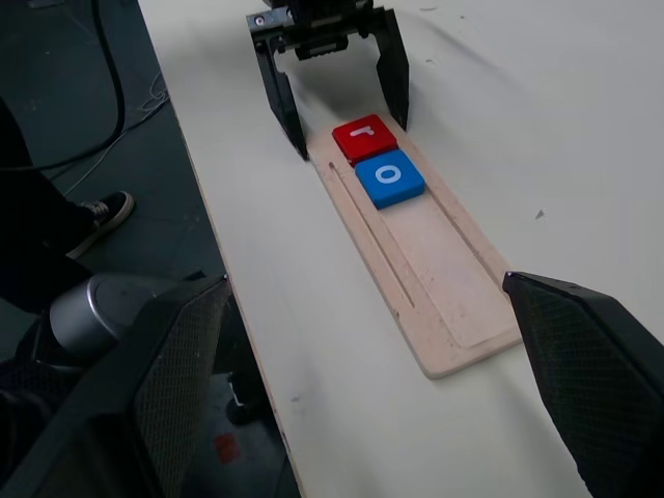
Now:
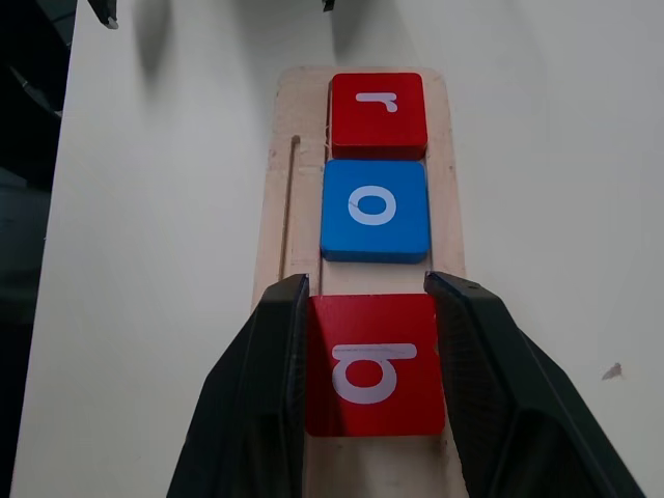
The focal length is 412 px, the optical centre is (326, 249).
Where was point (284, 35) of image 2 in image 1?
[307, 104]
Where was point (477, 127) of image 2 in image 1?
[430, 118]
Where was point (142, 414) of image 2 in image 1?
[306, 295]
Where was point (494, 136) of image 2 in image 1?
[441, 120]
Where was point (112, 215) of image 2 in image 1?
[247, 213]
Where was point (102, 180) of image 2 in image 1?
[232, 199]
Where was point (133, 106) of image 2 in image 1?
[234, 160]
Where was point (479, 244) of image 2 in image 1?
[452, 168]
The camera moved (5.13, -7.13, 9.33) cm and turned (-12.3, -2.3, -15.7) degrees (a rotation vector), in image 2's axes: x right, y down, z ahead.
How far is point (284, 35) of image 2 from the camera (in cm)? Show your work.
In image 1: (307, 104)
Lens distortion: small
Corrected for the turn = (307, 104) rotated by (12.3, 2.3, 15.7) degrees = (380, -2)
Parallax in x = 380 - 284 = 96 px
Pixels from centre = 380 - 326 = 54 px
Depth = (focal length · move right - pixels from centre · move ahead) / parallax = (412 · 5.13 - 54 · 9.33) / 96 = (2113.56 - 503.82) / 96 = 1609.74 / 96 = 16.8 cm
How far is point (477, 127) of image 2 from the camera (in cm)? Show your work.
In image 1: (430, 118)
Lens distortion: small
Corrected for the turn = (430, 118) rotated by (12.3, 2.3, 15.7) degrees = (506, 51)
Parallax in y = 51 - 127 = -76 px
Pixels from centre = 51 - 249 = -198 px
Depth = (focal length · move down - pixels from centre · move ahead) / parallax = (412 · (-7.13) - (-198) · 9.33) / (-76) = (-2937.56 - (-1847.34)) / (-76) = -1090.22 / (-76) = 14.3 cm
